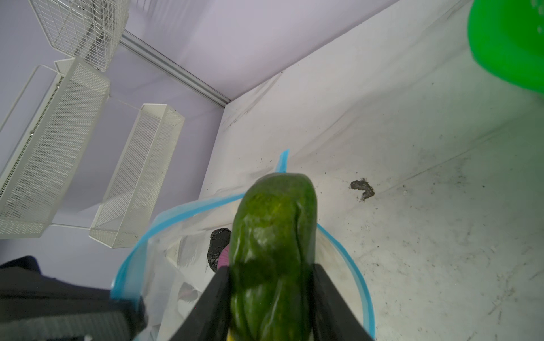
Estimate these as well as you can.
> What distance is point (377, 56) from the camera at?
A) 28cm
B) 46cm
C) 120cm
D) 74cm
A
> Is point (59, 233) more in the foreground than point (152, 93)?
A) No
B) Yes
B
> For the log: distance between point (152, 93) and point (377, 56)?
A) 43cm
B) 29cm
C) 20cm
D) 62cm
D
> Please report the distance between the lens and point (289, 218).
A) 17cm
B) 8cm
B
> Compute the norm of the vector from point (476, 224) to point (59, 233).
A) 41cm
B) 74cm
B
